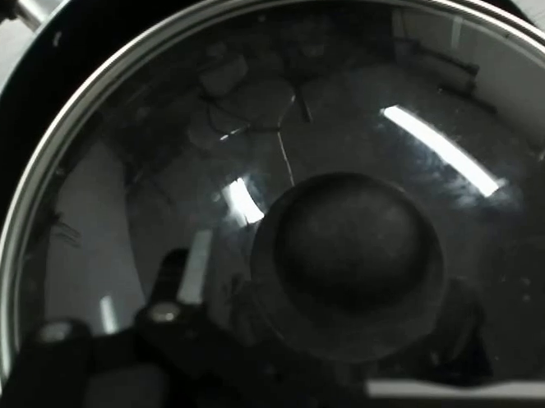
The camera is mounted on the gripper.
How far away does the black pot at (11, 135) sit from the point where this was shot? (Unit: cm) Leave out the unit. Answer: 21.8
